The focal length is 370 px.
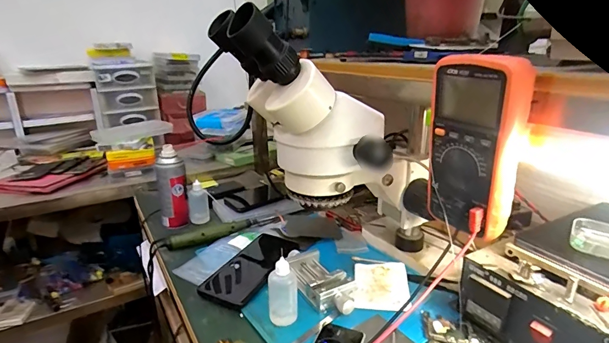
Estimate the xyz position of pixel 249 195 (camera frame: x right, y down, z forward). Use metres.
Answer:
(-0.142, 0.063, 0.961)

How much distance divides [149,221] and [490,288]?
612 millimetres

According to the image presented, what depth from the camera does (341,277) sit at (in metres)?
0.50

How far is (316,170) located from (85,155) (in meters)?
0.86

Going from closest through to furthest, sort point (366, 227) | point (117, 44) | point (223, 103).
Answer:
point (366, 227) < point (117, 44) < point (223, 103)

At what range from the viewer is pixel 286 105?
372mm

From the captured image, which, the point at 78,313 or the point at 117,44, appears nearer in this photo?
the point at 78,313

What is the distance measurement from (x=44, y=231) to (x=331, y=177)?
1092mm

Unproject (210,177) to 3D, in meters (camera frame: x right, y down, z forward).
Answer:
(-0.236, 0.014, 0.935)

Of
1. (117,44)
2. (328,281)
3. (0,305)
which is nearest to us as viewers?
(328,281)

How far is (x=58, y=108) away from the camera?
44.05 inches

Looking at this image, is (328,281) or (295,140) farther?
(328,281)

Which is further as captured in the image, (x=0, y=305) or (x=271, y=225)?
(x=0, y=305)

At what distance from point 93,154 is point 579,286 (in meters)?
1.07

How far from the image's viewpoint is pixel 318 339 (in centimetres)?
42.8

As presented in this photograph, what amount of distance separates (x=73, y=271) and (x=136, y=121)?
0.42 meters

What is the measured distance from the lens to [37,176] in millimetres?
824

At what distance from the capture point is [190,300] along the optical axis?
50.3 centimetres

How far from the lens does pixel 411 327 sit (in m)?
0.45

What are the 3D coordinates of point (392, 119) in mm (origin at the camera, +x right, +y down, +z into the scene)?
(203, -121, 860)

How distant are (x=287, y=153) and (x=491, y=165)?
0.22 metres

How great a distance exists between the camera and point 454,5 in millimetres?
643

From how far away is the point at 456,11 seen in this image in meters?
0.65
